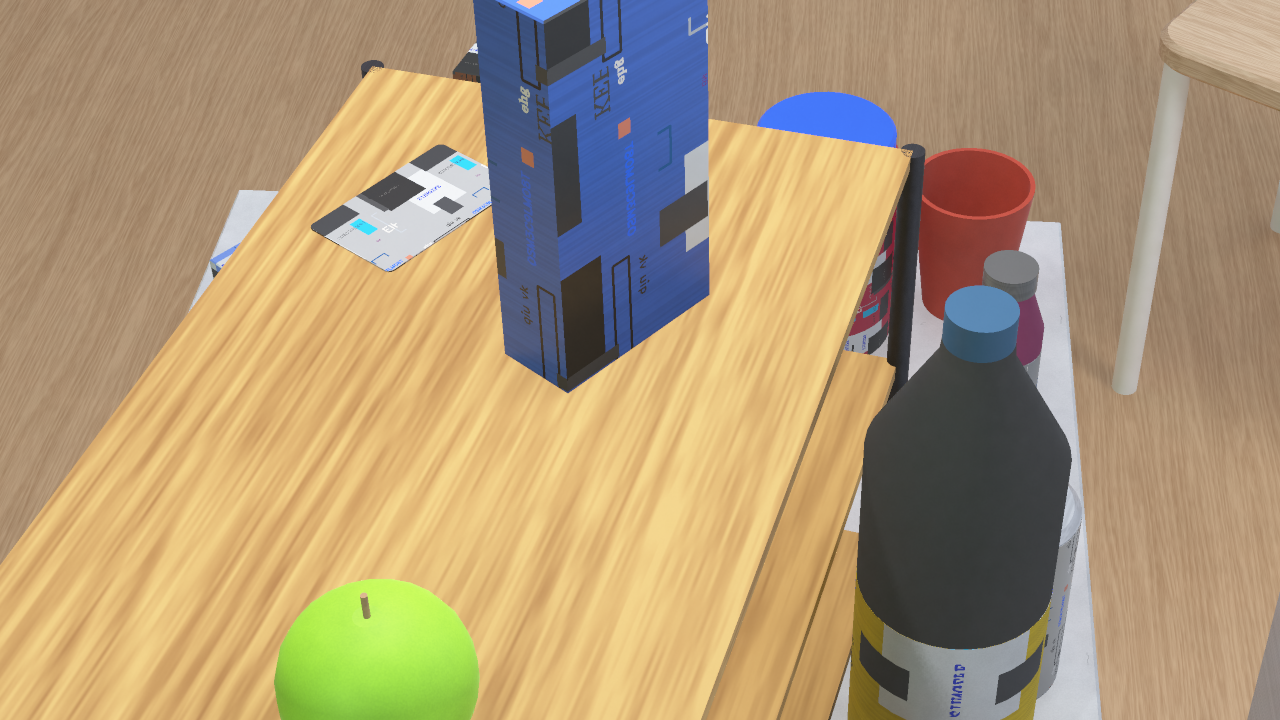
What is the depth value of the card at (x=410, y=208)? Roughly is fine.
Answer:
966 millimetres
Can you tell me which is farther away, the bottle at (x=958, y=530) or the cup at (x=963, y=237)?
Answer:
the cup
Distance of pixel (x=761, y=496) from the lens? Roughly is fine.
Answer:
817 millimetres
Which one is less deep in the scene, pixel (x=328, y=79) or pixel (x=503, y=353)?
Answer:
pixel (x=503, y=353)
